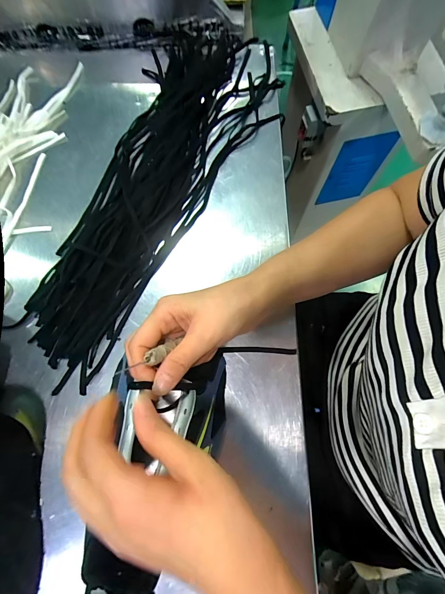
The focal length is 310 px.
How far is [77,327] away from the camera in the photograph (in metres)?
0.36

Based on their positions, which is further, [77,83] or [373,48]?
[373,48]

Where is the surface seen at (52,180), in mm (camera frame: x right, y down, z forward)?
(-236, -162, 430)

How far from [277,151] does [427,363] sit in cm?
35.4

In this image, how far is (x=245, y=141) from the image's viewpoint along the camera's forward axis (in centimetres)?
43.6

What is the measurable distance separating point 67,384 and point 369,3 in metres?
1.07

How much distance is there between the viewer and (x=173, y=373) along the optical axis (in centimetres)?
24.3

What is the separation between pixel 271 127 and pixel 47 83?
0.37 m

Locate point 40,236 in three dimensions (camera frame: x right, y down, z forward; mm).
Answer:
(-235, -77, 399)

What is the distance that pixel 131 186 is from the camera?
1.338 ft

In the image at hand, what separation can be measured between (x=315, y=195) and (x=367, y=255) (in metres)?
0.65

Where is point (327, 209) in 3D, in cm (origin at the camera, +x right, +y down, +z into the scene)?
(31.8, -26.4, 93.8)

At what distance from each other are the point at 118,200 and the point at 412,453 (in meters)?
0.40

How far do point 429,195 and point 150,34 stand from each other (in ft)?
1.61

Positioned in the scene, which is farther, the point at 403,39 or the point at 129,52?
the point at 403,39

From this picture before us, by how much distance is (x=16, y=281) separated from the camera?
15.08 inches

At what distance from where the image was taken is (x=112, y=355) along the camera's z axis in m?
0.35

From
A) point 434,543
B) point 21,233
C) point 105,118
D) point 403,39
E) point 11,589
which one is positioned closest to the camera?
point 434,543

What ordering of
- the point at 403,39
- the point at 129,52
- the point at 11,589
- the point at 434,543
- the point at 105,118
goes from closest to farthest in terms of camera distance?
the point at 434,543 → the point at 11,589 → the point at 105,118 → the point at 129,52 → the point at 403,39

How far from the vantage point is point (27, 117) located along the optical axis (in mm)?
449

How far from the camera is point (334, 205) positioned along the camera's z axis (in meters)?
0.93

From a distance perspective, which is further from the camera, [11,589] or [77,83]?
[77,83]

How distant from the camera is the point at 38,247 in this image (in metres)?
0.39
